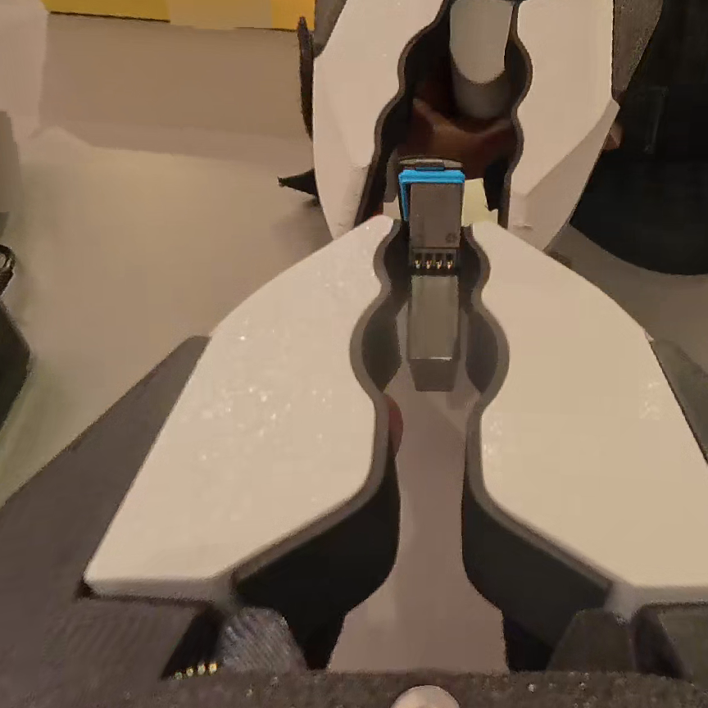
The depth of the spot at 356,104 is 16.2cm.
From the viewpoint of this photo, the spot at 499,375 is 8.8cm away.
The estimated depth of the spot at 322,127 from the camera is 16.4cm.
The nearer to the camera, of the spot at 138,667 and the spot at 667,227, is the spot at 138,667.
